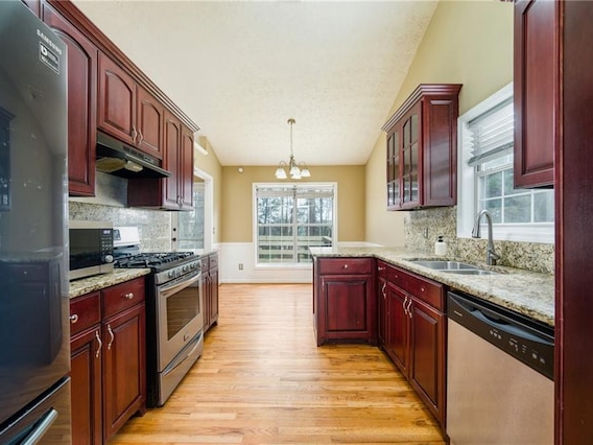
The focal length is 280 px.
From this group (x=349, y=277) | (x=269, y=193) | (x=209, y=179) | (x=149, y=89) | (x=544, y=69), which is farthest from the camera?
(x=269, y=193)

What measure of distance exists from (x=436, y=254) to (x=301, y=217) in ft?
11.6

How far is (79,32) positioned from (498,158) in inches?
110

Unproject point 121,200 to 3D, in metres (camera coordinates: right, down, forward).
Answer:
(-1.54, -0.20, 2.44)

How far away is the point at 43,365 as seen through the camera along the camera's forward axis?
0.75 metres

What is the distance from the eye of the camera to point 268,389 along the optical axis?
6.59ft

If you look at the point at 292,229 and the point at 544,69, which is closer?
the point at 544,69

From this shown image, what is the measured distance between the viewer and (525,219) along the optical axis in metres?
1.85

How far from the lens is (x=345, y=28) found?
2.88 meters

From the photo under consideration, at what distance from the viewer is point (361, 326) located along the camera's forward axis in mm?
2680

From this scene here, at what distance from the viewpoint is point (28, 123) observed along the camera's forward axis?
708 mm

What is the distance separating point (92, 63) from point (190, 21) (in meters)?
1.52

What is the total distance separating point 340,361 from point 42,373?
2124 mm

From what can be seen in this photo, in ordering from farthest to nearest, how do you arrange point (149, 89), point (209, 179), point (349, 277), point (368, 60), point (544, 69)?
1. point (209, 179)
2. point (368, 60)
3. point (349, 277)
4. point (149, 89)
5. point (544, 69)

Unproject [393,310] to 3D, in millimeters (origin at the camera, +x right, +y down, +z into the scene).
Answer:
(778, 711, 2243)

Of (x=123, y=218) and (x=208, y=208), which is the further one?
(x=208, y=208)

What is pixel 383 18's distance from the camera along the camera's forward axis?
279 cm

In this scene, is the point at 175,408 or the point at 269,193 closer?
the point at 175,408

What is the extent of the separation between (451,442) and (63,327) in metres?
1.80

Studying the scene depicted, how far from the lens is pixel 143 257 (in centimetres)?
219

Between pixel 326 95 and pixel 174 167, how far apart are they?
2254mm

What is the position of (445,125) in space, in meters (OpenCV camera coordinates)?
(1.28, -0.83, 2.40)

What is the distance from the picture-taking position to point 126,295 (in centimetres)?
157
